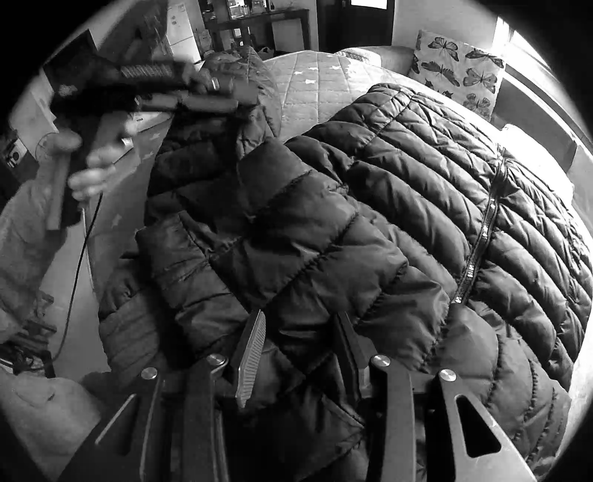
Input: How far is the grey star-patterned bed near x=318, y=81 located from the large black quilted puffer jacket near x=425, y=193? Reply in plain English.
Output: Taking depth into account, the grey star-patterned bed near x=318, y=81 and the large black quilted puffer jacket near x=425, y=193 are 13.5 inches apart.
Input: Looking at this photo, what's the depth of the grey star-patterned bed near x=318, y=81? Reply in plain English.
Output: The grey star-patterned bed near x=318, y=81 appears at a camera distance of 13.9 inches.
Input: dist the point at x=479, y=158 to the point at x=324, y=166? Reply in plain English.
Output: The estimated distance from the point at x=324, y=166 to the point at x=479, y=158 is 8.4 inches.
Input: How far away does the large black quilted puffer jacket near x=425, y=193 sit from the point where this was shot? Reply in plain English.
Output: The distance from the camera to the large black quilted puffer jacket near x=425, y=193 is 7.1 inches.
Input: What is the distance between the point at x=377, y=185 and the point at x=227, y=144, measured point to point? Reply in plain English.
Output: distance from the point at x=377, y=185 to the point at x=227, y=144 is roughly 5.1 inches
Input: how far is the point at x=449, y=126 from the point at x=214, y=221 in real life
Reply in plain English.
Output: The 3D distance between the point at x=214, y=221 and the point at x=449, y=126 comes to 12.7 inches.
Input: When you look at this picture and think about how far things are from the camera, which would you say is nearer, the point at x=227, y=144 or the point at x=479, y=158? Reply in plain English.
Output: In the comparison between the point at x=227, y=144 and the point at x=479, y=158, the closer to the camera is the point at x=227, y=144.
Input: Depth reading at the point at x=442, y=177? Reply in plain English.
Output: The scene depth at the point at x=442, y=177 is 7.3 inches.
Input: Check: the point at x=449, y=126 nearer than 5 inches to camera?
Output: no
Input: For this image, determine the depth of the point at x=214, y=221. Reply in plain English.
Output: Measured from the camera, the point at x=214, y=221 is 6.1 inches away.
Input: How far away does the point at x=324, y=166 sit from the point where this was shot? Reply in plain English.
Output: Seen from the camera, the point at x=324, y=166 lies at a depth of 7.6 inches.
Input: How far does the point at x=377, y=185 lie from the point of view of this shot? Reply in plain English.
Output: The point at x=377, y=185 sits 7.1 inches from the camera.
